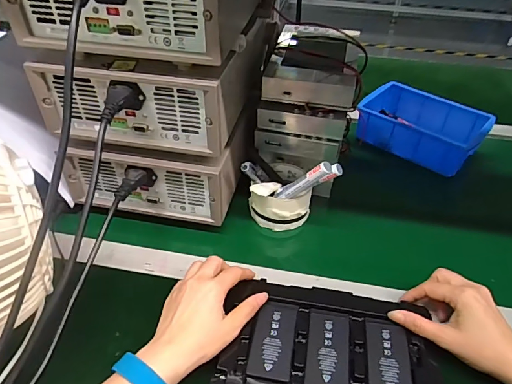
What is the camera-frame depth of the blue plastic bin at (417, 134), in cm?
66.0
